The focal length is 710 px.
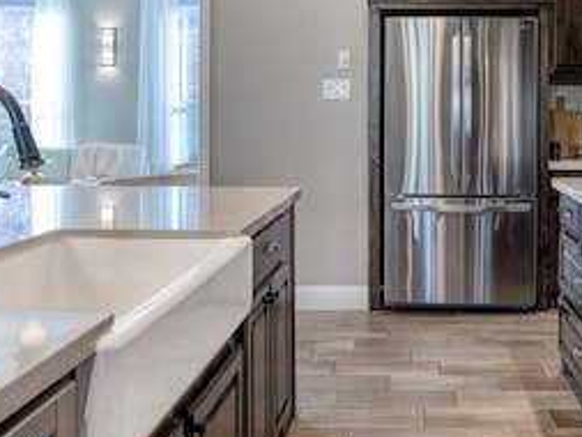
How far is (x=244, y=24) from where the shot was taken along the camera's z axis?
4104 millimetres

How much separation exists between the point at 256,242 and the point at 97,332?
3.35 ft

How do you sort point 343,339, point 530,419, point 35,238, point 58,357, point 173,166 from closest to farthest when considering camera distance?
point 58,357 → point 35,238 → point 530,419 → point 343,339 → point 173,166

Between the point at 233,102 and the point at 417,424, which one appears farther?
the point at 233,102

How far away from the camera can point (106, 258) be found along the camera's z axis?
1817mm

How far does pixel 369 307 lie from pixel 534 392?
138 centimetres

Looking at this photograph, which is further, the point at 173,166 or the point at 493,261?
the point at 173,166

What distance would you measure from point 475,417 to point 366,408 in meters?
0.42

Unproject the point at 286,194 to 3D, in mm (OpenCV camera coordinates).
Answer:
(-3, -90, 2489)

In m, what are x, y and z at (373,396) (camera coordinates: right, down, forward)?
(0.36, 0.71, 2.99)

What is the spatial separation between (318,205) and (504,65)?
4.41 feet

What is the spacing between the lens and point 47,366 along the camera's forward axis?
0.89 metres

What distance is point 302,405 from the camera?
2.94 meters

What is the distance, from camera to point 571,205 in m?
2.74

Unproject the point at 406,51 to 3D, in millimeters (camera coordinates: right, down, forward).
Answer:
(650, -935, 3832)

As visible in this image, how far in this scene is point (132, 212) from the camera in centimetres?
210

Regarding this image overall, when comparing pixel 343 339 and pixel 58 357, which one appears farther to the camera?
pixel 343 339

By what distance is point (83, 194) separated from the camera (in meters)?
2.51

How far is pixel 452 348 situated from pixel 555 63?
5.89 ft

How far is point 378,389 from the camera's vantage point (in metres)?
3.06

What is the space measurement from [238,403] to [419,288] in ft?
7.60

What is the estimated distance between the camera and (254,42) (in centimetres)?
411

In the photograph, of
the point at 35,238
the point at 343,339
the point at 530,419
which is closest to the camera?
the point at 35,238
